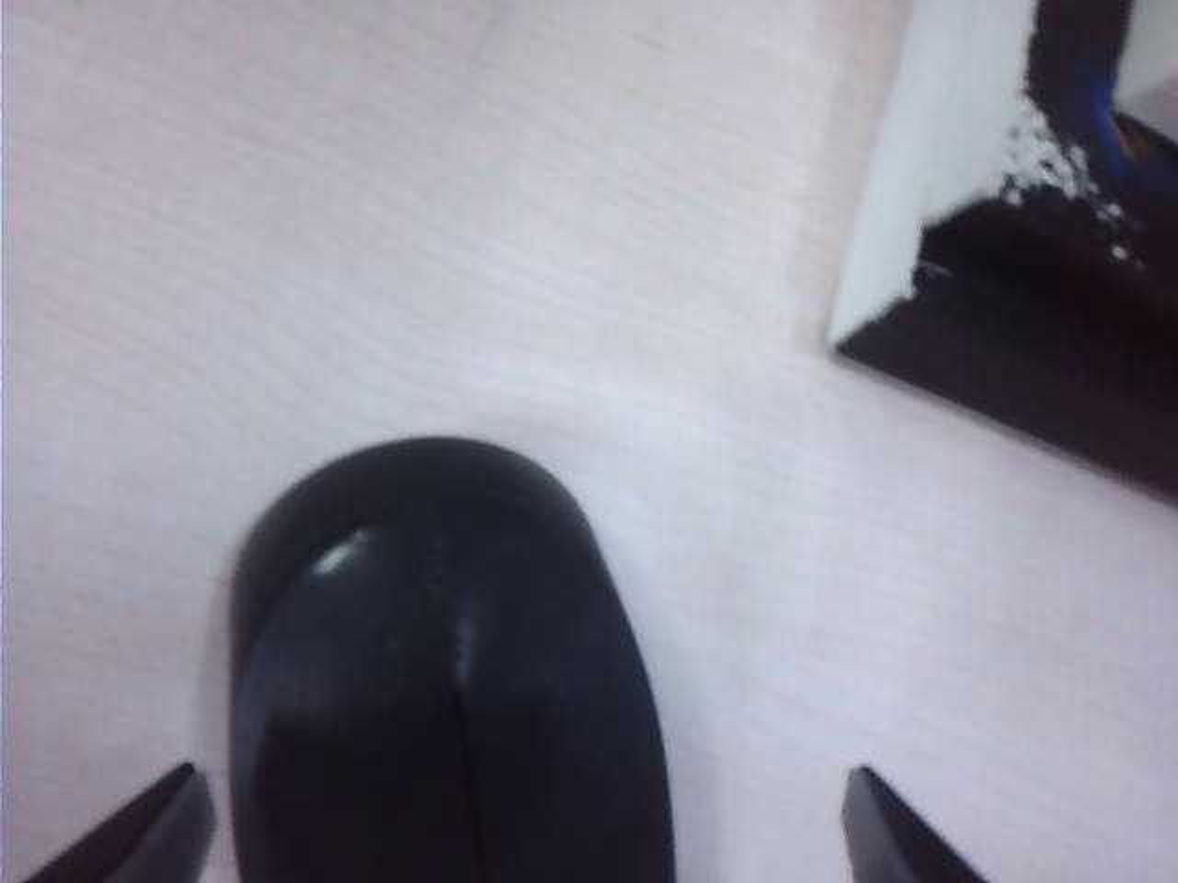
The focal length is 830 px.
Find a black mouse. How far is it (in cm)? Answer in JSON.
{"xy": [448, 722], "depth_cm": 11.8}
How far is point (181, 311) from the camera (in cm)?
14.3
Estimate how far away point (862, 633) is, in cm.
16.6
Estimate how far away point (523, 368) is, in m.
0.157
